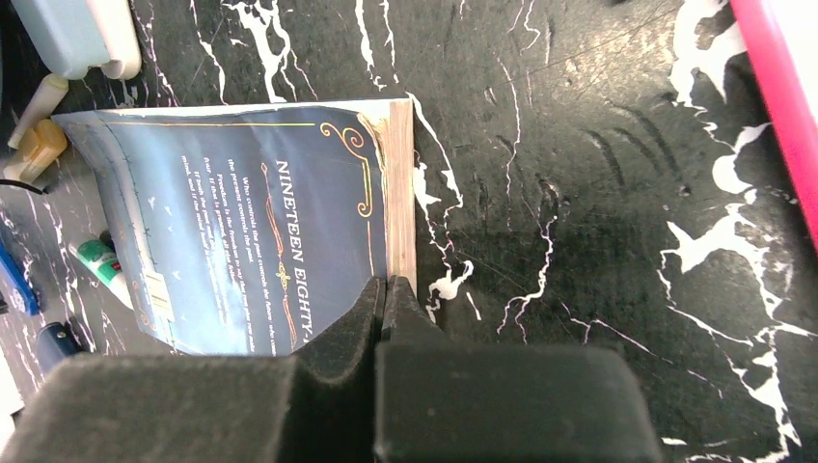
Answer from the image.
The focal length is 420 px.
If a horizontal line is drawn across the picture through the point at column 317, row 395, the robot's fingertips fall above it.
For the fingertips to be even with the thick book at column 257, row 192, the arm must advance 4.3 cm.
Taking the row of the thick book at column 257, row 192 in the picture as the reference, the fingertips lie below it.
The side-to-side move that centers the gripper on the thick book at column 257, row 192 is 5.5 cm left.
